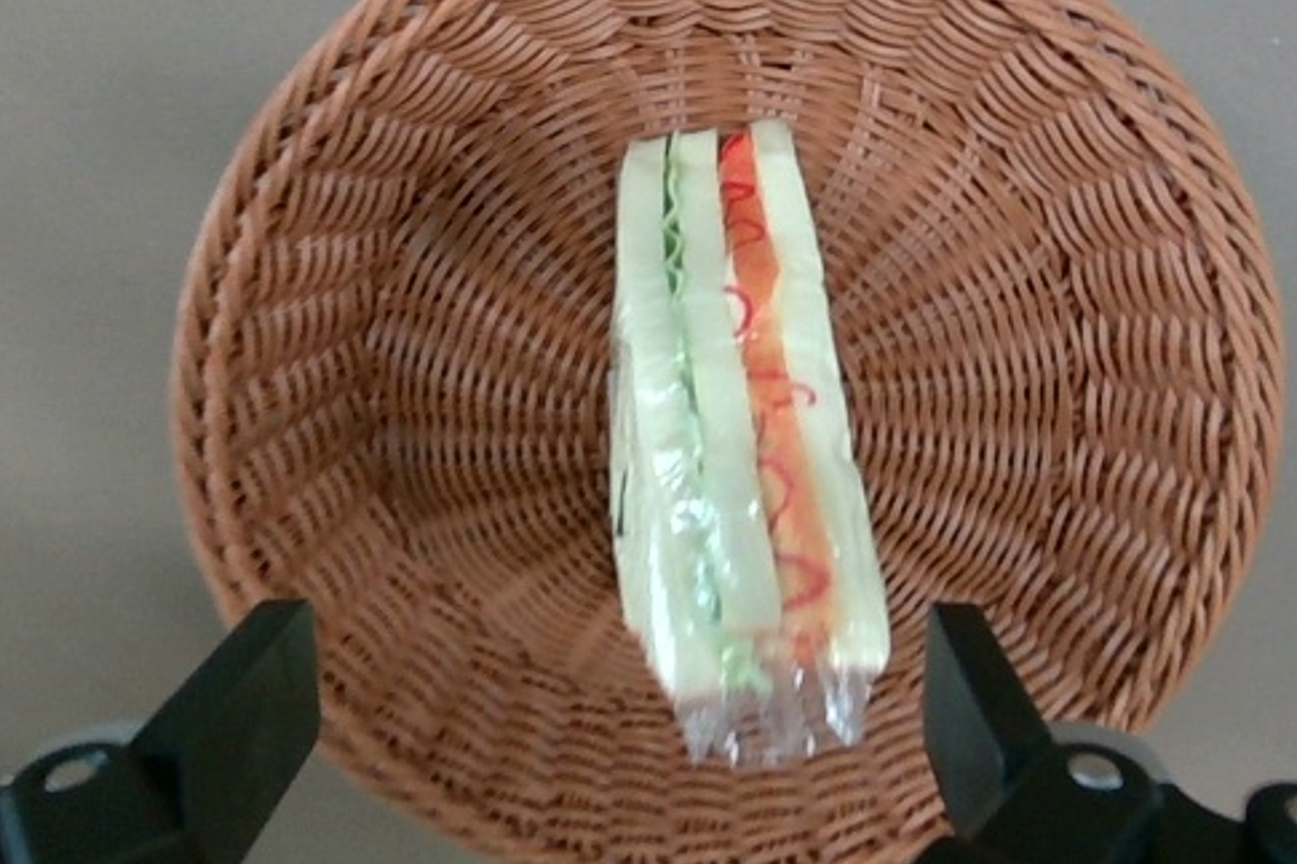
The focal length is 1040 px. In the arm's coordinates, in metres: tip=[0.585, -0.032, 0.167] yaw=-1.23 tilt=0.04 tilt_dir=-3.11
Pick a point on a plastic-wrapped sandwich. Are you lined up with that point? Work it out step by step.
Plastic-wrapped sandwich: pixel (739, 437)
Spot straight below the gripper: (649, 478)
Error right in the picture ≈ 0.020 m
Error up in the picture ≈ 0.008 m
Picture right, in the arm's axes = (cos(yaw), sin(yaw)) = (cos(-1.23), sin(-1.23)) = (0.334, -0.942)
Picture up, in the arm's axes = (-sin(yaw), cos(yaw)) = (0.942, 0.334)
Move = error right × picture right + error up × picture up = 0.020 × (0.334, -0.942) + 0.008 × (0.942, 0.334) = (0.014, -0.016) m
Goal = tip + move = (0.585, -0.032) + (0.014, -0.016) = (0.599, -0.048) m
Distance to move = √(0.014² + (-0.016)²) = 0.021 m
Lined up (within 0.02 m)? 0.021 ≥ 0.02, so no
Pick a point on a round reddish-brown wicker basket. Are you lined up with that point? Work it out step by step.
Round reddish-brown wicker basket: pixel (381, 330)
Spot straight below the gripper: (649, 478)
Error right in the picture ≈ -0.087 m
Error up in the picture ≈ 0.009 m
Picture right, in the arm's axes = (cos(yaw), sin(yaw)) = (cos(-1.23), sin(-1.23)) = (0.334, -0.942)
Picture up, in the arm's axes = (-sin(yaw), cos(yaw)) = (0.942, 0.334)
Move = error right × picture right + error up × picture up = -0.087 × (0.334, -0.942) + 0.009 × (0.942, 0.334) = (-0.021, 0.085) m
Goal = tip + move = (0.585, -0.032) + (-0.021, 0.085) = (0.564, 0.053) m
Distance to move = √((-0.021)² + 0.085²) = 0.088 m
Lined up (within 0.02 m)? 0.088 ≥ 0.02, so no
